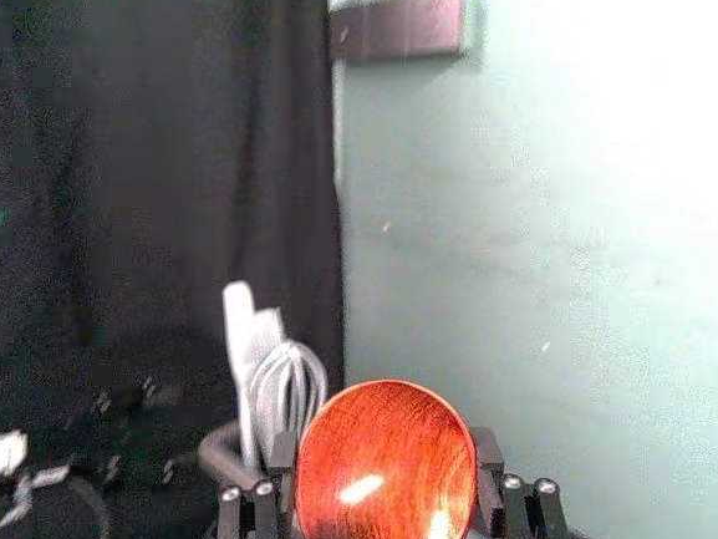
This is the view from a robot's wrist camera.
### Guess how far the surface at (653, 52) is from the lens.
Roughly 58.7 centimeters from the viewpoint.

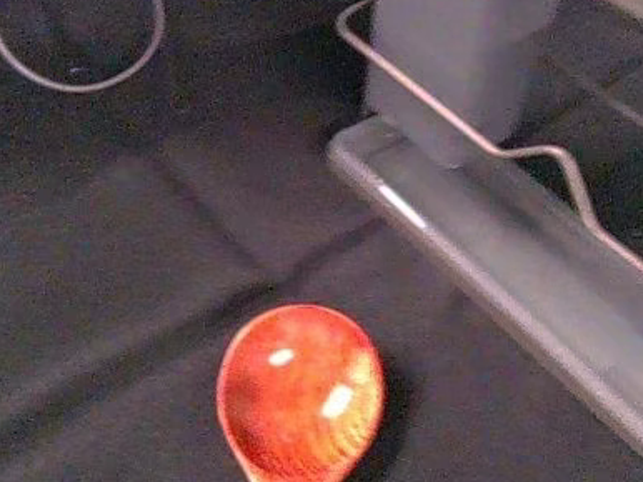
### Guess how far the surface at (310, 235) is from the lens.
Roughly 32.0 centimeters from the viewpoint.

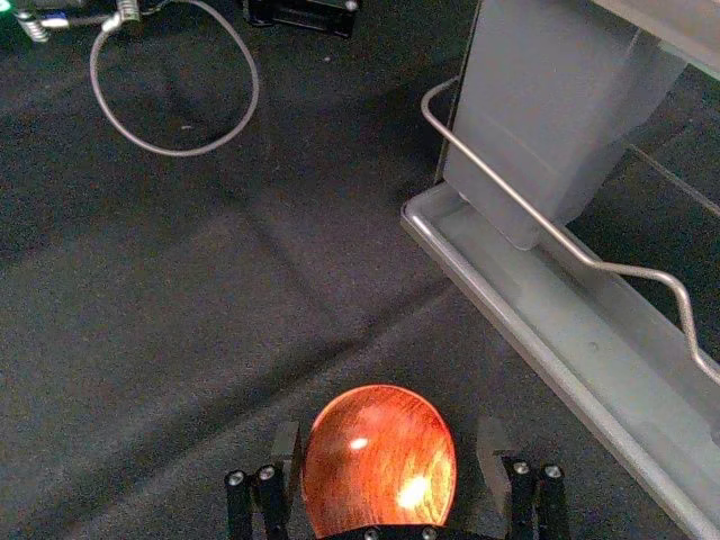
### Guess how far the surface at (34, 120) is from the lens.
Roughly 30.2 centimeters from the viewpoint.

